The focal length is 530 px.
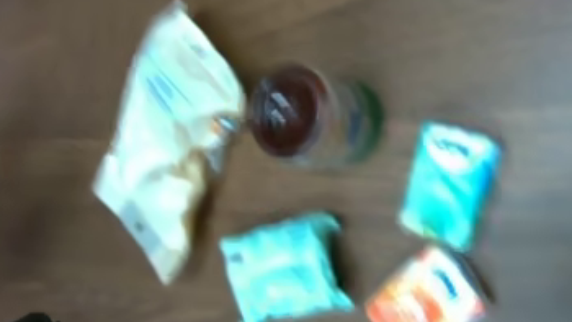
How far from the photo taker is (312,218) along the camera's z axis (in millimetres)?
415

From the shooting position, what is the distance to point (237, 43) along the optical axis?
47.4cm

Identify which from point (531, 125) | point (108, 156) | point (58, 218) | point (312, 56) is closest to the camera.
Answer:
point (531, 125)

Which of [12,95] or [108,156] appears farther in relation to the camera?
[12,95]

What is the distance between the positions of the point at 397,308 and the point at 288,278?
0.092m

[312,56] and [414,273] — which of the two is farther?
[312,56]

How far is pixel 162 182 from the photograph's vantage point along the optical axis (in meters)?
0.473

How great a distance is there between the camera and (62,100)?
0.613 meters

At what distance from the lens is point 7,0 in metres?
0.674

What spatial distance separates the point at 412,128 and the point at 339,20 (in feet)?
0.351

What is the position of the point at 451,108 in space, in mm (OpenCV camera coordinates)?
(118, -37, 366)

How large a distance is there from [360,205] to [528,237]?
0.126 metres

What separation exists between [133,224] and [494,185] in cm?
34.3

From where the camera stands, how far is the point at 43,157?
63.4cm

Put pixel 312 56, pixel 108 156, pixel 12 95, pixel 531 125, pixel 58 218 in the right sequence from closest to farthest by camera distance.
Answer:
pixel 531 125, pixel 312 56, pixel 108 156, pixel 58 218, pixel 12 95

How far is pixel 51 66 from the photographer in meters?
0.626

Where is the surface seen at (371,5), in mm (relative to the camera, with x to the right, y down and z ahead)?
(67, -120, 401)

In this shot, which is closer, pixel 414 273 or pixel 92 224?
pixel 414 273

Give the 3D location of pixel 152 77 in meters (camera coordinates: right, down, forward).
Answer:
(-0.108, -0.069, 0.448)

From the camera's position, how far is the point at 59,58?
617 millimetres

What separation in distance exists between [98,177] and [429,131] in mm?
374

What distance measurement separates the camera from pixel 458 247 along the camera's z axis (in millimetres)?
339

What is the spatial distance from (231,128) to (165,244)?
12.4 centimetres
